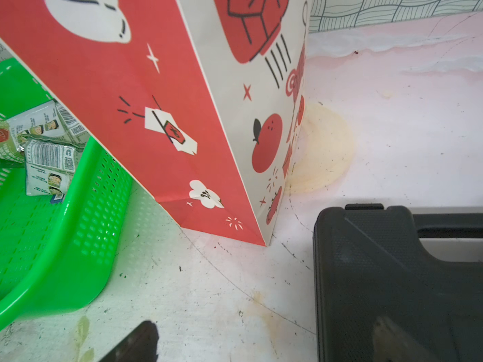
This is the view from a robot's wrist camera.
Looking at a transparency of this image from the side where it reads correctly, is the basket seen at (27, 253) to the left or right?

left

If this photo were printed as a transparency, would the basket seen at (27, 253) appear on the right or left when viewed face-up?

left

